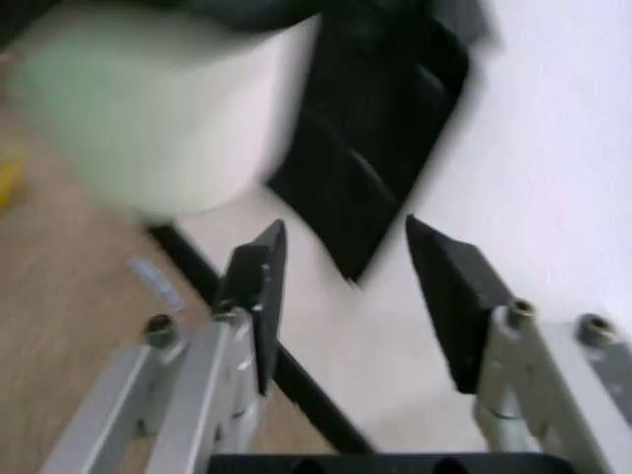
Looking at the spot at 79,382 and the spot at 523,222, the camera sits closer to the spot at 79,382.
Looking at the spot at 402,103 and the spot at 383,270, the camera sits closer to the spot at 402,103.
Between the spot at 383,270 and the spot at 327,111, the distance is 192 mm.
The estimated depth of the spot at 399,71 from the camera is 400 mm.
From the spot at 392,228 to the spot at 402,103 it is 125 mm.
